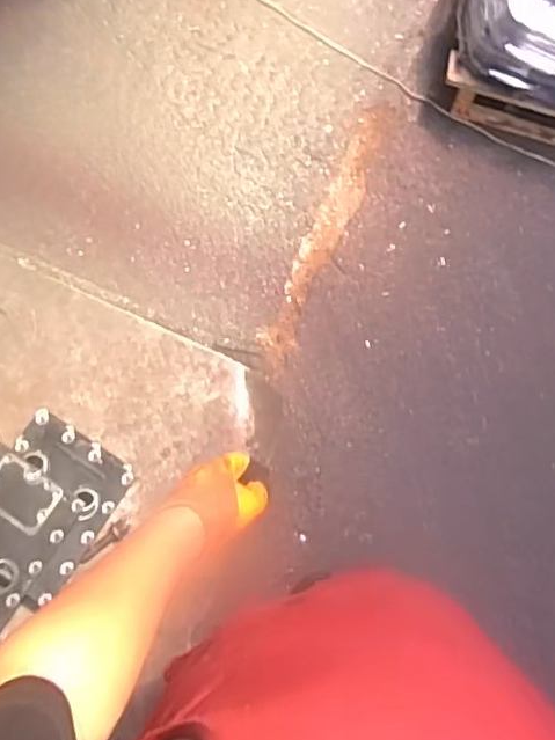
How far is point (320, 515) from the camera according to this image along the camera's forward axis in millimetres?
1534

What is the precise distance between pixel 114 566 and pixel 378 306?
3.772 feet

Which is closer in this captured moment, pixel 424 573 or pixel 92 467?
pixel 92 467

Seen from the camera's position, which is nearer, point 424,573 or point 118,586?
point 118,586

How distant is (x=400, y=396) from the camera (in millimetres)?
1580

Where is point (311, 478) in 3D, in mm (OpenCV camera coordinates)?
(77, 226, 1552)

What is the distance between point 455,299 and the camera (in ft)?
5.366

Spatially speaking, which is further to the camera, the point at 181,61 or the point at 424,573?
the point at 181,61

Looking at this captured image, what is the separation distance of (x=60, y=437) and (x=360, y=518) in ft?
2.180

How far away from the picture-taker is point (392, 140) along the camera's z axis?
1691mm

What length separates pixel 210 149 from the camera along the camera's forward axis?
5.528 feet

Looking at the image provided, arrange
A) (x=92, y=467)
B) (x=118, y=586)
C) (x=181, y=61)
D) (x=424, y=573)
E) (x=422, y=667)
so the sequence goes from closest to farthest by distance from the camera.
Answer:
(x=422, y=667)
(x=118, y=586)
(x=92, y=467)
(x=424, y=573)
(x=181, y=61)

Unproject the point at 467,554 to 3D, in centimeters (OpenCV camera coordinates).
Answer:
(40.6, 37.5, 151.0)

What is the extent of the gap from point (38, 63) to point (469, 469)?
1.498m

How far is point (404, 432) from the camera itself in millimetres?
1566

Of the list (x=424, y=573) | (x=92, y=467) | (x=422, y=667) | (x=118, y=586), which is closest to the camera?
(x=422, y=667)

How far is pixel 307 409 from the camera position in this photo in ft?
5.157

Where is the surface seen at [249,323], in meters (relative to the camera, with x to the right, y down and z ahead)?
(-0.064, -0.122, 1.609)

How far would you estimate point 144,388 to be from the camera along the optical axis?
1348 millimetres

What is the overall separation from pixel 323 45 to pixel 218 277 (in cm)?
74.8

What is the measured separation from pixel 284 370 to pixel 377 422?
24.1cm

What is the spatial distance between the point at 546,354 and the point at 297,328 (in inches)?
23.39

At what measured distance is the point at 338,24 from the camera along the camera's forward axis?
177.1 cm
